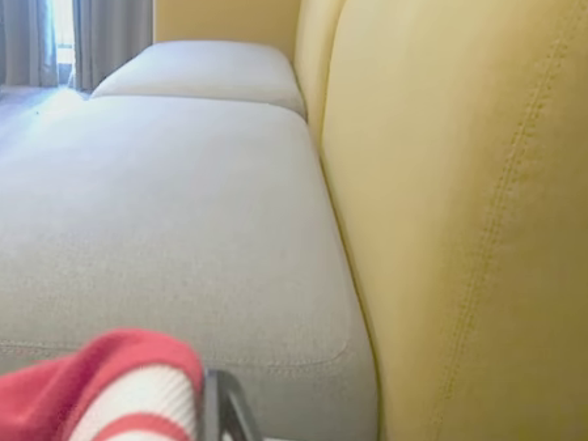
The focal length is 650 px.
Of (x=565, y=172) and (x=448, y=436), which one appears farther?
(x=448, y=436)

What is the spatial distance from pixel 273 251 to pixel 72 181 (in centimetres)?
32.9

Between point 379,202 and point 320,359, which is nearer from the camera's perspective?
point 320,359

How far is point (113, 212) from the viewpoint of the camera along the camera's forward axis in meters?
0.770

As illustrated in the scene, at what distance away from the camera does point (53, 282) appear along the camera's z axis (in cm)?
59.8

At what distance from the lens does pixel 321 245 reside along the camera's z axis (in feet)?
2.564

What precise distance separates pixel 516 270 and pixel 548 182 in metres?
0.062

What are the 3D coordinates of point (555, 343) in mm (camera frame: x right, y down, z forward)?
(185, 89, 485)

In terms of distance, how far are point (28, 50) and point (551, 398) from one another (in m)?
3.624

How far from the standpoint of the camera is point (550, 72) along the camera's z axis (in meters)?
0.450

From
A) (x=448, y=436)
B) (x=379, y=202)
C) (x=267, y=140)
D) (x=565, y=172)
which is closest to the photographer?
(x=565, y=172)

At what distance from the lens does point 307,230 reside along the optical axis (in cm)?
80.9

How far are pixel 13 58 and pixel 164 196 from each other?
3.145m

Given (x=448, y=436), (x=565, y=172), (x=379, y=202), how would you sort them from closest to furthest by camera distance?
(x=565, y=172) → (x=448, y=436) → (x=379, y=202)

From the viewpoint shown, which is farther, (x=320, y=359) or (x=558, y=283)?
(x=320, y=359)

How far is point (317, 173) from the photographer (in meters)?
1.099

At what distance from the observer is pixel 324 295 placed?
2.174 feet

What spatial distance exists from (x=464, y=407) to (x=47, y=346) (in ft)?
1.147

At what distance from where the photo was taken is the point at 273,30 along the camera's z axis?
2.723 m

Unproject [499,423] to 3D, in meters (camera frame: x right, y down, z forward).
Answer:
(0.159, 0.158, 0.511)

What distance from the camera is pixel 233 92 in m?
1.745

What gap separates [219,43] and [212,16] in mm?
216

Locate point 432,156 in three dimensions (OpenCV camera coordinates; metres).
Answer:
(0.110, -0.049, 0.568)
